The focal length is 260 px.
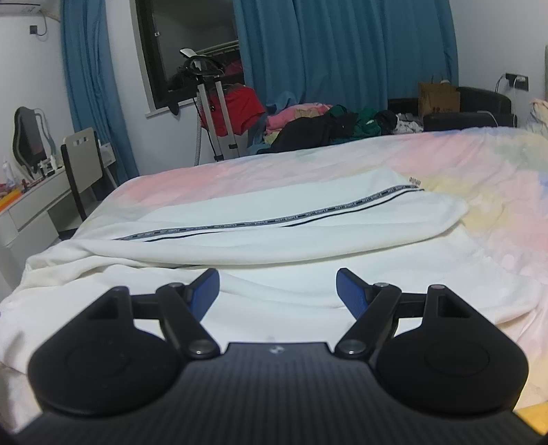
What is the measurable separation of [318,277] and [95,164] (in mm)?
1684

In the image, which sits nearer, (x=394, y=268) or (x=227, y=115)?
(x=394, y=268)

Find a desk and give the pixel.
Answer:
[29, 205]

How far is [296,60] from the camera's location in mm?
1308

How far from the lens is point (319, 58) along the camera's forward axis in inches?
51.68

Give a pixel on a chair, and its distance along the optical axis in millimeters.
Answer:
(82, 160), 1244 millimeters

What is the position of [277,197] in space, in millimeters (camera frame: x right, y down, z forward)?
(7, -48, 492)

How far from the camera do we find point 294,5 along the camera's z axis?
44.14 inches

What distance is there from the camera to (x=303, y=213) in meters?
0.440

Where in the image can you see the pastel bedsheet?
(464,170)

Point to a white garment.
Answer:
(274,219)

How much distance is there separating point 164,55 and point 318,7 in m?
1.136

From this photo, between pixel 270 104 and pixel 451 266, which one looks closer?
pixel 451 266

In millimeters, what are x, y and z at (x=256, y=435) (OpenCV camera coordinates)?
(-4, 40, 36)

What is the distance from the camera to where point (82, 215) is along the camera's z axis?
1.285m

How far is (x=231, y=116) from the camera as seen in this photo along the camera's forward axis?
52.03 inches

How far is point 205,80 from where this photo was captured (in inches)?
42.62

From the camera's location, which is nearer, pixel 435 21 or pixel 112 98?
pixel 435 21

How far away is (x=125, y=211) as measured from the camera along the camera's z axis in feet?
2.216

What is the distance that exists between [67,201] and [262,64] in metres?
1.481

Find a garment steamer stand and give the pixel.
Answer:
[215, 112]

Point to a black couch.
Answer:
(471,108)

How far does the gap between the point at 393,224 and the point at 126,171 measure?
2.098 metres
